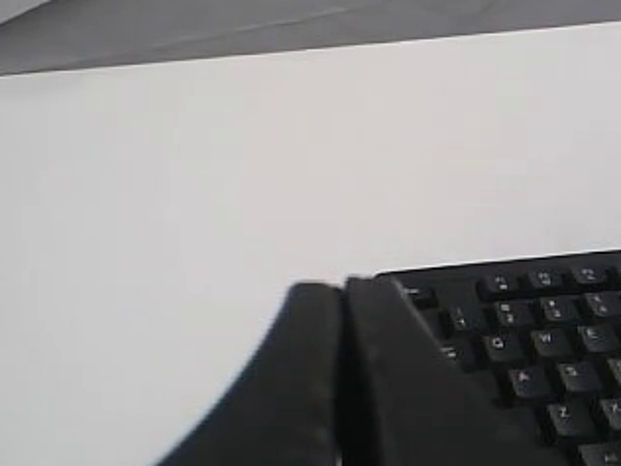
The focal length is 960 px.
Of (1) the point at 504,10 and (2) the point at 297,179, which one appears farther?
(1) the point at 504,10

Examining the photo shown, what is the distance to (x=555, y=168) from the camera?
0.522m

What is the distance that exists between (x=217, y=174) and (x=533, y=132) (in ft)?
0.599

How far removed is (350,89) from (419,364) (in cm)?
51.1

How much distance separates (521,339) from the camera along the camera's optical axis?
1.222 feet

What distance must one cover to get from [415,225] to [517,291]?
0.103 meters

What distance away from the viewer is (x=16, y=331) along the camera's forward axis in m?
0.438

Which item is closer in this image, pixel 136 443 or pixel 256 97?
pixel 136 443

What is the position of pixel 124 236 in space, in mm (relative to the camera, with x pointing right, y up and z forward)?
(-93, -2, 490)

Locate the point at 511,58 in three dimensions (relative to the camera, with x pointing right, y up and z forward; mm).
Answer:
(132, 114, 621)

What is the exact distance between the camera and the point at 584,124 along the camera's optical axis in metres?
0.555

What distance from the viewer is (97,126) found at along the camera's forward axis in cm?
57.6

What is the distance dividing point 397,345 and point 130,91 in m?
0.528

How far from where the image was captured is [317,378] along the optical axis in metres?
0.093

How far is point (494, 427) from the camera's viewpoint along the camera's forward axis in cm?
8.5

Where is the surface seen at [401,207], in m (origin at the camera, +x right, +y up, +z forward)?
(0.047, 0.013, 0.499)

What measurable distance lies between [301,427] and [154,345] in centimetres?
35.1

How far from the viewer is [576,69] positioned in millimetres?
606

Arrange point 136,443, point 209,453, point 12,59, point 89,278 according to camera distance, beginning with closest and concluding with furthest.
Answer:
point 209,453
point 136,443
point 89,278
point 12,59

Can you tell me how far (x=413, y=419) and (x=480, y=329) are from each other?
297 mm

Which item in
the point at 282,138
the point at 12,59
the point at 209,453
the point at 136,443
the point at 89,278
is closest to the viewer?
the point at 209,453

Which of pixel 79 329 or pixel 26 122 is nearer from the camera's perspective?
pixel 79 329

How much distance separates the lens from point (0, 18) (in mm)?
914
